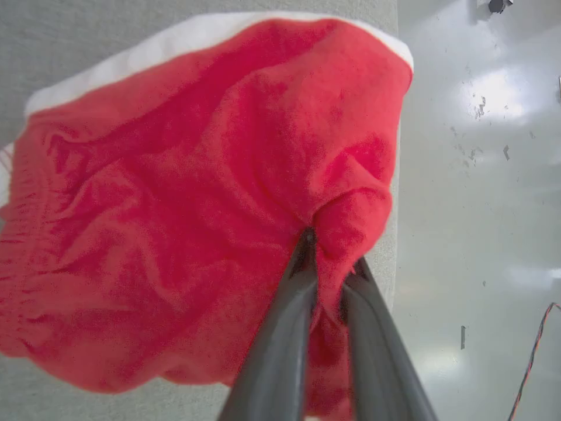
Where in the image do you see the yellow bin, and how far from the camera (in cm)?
not in this picture
